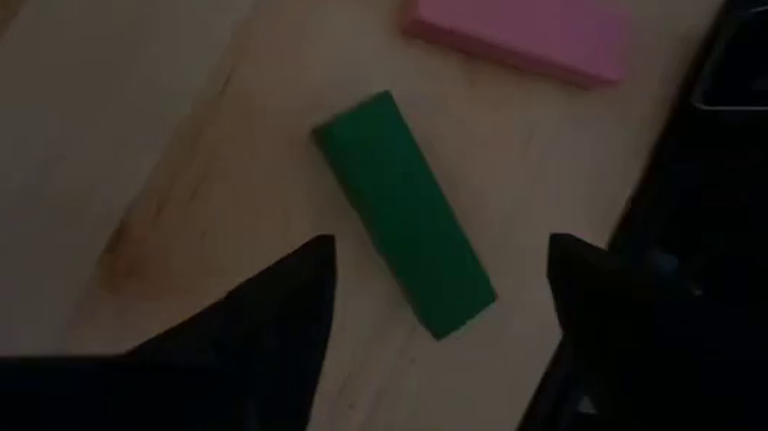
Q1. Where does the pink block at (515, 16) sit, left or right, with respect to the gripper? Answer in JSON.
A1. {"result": "right"}

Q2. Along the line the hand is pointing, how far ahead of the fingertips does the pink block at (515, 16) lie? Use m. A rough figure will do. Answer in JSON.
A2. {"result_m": 0.06}

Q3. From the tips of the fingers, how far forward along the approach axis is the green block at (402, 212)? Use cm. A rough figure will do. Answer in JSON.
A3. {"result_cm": 3}

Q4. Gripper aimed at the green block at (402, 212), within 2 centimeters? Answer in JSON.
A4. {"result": true}

